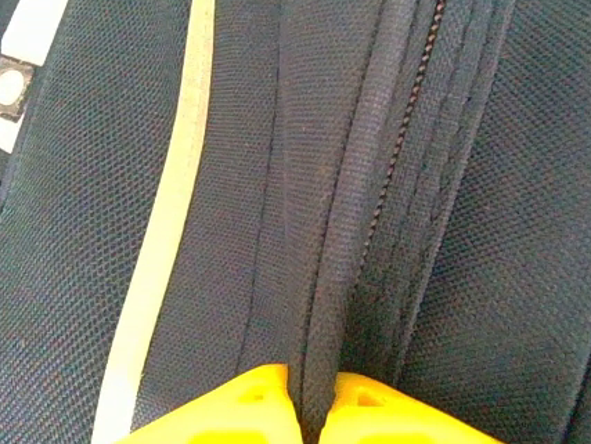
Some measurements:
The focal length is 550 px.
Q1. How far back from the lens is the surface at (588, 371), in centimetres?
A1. 7.7 centimetres

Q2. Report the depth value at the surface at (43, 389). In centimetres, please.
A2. 12.3 centimetres

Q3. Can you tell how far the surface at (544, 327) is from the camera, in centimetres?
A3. 7.8 centimetres

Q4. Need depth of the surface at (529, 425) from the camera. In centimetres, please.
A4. 7.9 centimetres

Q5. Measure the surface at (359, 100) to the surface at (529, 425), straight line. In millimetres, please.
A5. 53 millimetres

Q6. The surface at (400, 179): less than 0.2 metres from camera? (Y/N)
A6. Y

